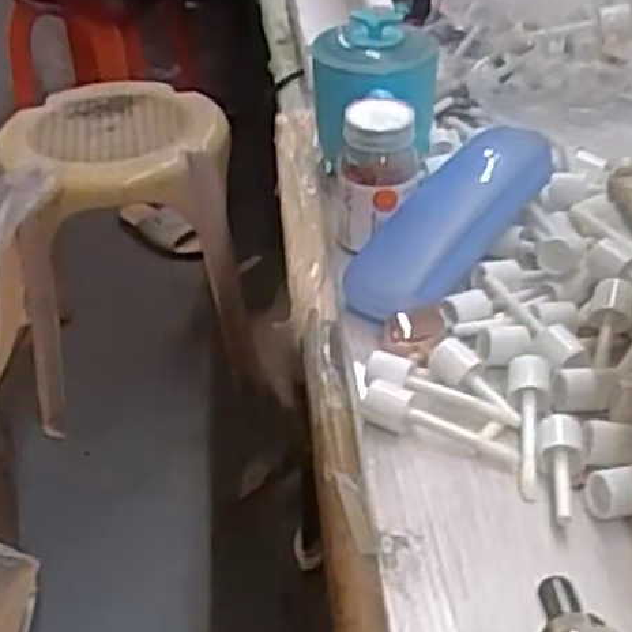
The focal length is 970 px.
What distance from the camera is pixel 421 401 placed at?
463mm

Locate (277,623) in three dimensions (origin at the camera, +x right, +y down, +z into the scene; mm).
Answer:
(-48, 383, 1189)

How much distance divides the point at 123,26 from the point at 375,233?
172.1cm

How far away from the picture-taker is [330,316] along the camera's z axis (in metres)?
0.527

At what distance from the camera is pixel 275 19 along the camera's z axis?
109.0cm

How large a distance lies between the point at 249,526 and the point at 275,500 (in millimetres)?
52

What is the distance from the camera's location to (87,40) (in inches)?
86.37

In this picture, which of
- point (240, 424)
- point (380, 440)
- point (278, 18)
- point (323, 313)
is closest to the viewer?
point (380, 440)

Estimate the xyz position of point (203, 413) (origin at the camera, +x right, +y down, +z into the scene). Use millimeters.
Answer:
(-186, 162, 1594)

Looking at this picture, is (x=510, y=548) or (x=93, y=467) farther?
(x=93, y=467)

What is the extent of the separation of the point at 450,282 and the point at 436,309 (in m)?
0.031

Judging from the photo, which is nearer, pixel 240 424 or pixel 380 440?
pixel 380 440

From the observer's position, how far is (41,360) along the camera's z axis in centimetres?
149.4

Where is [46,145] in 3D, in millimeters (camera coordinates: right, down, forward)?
(-408, -257, 1477)

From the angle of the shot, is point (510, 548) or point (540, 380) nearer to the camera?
point (510, 548)

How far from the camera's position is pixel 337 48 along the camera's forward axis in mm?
635

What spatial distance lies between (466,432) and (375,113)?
199 mm

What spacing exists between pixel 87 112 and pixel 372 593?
1.281m

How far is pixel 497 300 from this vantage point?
1.709 ft

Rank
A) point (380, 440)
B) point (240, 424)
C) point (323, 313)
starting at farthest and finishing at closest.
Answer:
point (240, 424) → point (323, 313) → point (380, 440)

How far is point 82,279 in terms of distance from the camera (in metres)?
2.157

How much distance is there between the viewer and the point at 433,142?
686 mm

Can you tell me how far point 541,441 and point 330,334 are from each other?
0.129 m
